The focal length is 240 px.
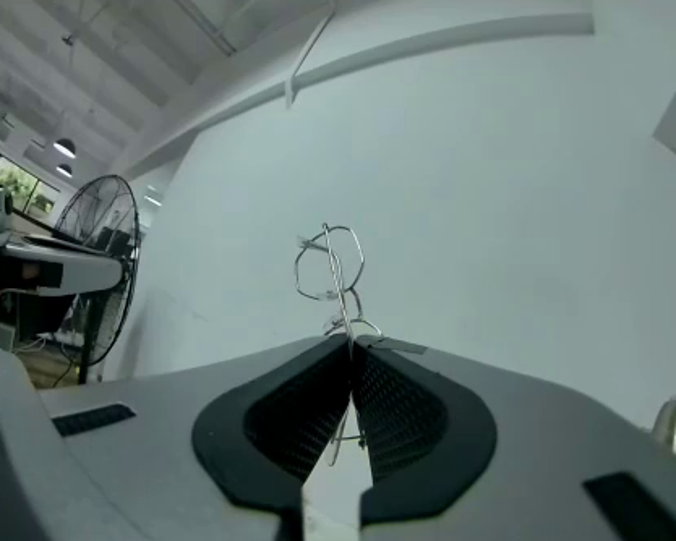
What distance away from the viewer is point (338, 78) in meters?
0.820

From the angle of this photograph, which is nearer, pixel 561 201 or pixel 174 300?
pixel 561 201

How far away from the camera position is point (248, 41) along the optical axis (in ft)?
5.606

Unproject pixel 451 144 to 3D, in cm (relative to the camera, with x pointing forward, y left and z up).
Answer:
(49.6, -27.2, 29.1)

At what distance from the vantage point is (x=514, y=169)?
0.408 m

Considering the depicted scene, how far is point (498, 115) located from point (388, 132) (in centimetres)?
29.9

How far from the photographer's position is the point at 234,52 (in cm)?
180.7

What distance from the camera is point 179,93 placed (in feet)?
8.906

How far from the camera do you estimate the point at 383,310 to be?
48.7 cm

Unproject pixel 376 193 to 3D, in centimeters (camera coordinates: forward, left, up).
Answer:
(56.8, -9.4, 18.4)

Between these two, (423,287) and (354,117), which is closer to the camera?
(423,287)

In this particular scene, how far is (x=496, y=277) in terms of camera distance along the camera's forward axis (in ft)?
1.286

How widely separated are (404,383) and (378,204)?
20.37 inches

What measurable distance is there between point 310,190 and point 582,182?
671 millimetres

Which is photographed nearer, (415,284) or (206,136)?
(415,284)

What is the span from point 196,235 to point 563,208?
3.888ft

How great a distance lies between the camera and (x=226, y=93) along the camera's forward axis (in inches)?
53.69
